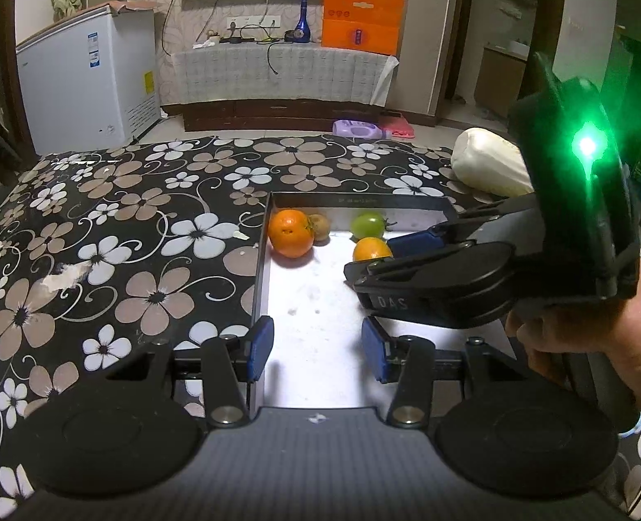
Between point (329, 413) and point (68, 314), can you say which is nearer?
point (329, 413)

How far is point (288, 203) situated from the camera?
0.271 metres

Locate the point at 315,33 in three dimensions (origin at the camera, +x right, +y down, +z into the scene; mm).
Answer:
(-28, -1375, 1489)

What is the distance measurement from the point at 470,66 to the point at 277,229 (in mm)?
3637

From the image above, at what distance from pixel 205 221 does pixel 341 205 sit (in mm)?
139

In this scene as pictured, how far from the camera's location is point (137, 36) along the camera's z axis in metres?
1.165

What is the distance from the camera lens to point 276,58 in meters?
1.339

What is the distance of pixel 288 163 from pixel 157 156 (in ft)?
0.672

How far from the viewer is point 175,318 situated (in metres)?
0.212

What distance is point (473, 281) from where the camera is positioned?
105mm

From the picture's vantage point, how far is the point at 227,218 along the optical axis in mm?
302

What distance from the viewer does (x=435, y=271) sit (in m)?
0.131

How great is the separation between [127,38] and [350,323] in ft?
6.078

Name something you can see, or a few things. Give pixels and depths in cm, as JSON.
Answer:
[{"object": "white freezer", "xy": [89, 76], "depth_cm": 104.7}, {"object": "shallow white tray", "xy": [315, 364], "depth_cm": 19.5}, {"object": "flowered tablecloth", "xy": [155, 224], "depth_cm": 28.7}]

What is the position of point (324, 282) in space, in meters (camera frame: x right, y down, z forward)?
(0.003, 0.018, 0.246)

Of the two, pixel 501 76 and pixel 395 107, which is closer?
pixel 395 107

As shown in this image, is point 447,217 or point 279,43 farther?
point 279,43

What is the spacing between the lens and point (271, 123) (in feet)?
5.278
